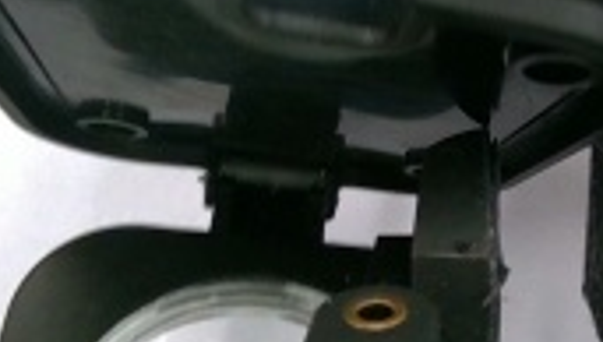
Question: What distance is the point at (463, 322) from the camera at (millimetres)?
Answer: roughly 76 mm

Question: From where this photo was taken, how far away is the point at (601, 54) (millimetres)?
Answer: roughly 93 mm

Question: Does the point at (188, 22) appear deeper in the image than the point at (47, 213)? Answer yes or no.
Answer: no

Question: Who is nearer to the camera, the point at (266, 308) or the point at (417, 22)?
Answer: the point at (417, 22)

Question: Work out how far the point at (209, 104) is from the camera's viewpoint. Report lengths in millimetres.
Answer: roughly 102 mm

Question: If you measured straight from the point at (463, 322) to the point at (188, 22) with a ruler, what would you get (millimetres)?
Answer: roughly 40 mm

